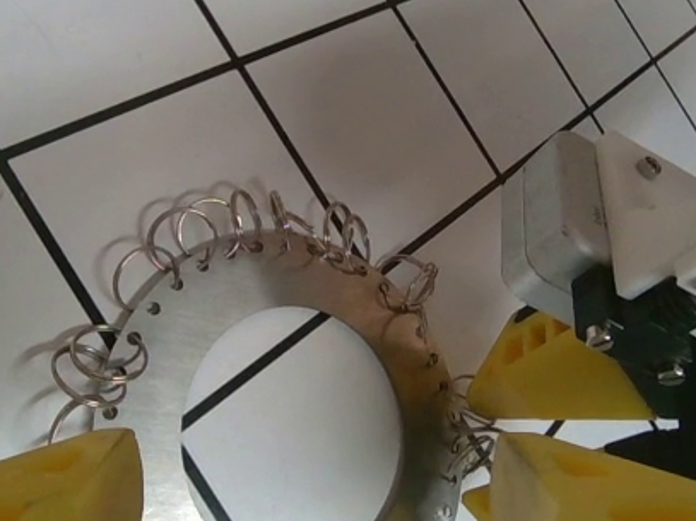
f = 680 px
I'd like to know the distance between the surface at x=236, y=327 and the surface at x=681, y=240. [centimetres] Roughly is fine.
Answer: It's about 14 cm.
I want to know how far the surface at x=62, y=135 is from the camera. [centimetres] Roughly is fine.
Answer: That's 21 cm.
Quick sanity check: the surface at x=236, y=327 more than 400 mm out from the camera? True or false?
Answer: false
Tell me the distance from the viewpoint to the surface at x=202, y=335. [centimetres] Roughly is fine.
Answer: About 22 cm from the camera.
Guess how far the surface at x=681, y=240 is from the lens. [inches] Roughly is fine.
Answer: It's about 5 in away.
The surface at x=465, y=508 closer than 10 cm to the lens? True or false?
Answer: false
